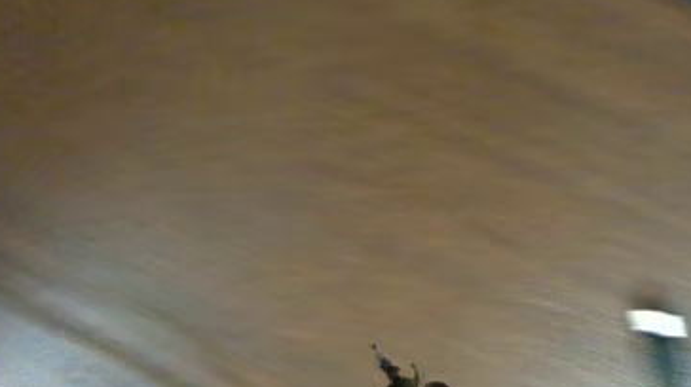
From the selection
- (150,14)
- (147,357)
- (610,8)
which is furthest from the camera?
(147,357)

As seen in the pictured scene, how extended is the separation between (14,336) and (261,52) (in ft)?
0.386

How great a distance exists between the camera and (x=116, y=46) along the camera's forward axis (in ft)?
0.565

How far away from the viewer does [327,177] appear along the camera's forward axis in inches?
6.74

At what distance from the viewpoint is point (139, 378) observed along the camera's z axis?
7.79 inches

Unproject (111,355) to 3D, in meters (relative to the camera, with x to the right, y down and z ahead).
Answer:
(-0.070, 0.049, 0.197)

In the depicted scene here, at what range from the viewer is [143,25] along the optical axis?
170 mm

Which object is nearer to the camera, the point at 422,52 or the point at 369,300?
the point at 422,52

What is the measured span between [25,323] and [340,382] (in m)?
0.097

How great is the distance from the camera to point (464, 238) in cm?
16.8

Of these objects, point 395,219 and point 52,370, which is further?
point 52,370

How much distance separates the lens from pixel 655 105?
0.493 ft

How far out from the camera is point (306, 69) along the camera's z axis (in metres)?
0.165

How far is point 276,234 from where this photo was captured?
178 mm

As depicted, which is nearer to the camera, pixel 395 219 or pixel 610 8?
pixel 610 8

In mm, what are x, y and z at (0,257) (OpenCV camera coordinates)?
(-100, 19, 195)

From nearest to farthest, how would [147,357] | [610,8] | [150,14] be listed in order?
[610,8], [150,14], [147,357]

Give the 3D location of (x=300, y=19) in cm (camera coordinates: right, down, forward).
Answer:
(-1.1, -4.5, 16.2)

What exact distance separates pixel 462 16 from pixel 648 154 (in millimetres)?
61

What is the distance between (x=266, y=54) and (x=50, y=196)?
0.249ft

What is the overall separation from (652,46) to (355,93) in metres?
0.077

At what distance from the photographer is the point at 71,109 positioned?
17.9cm

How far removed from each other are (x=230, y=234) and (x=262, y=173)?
2.1 centimetres
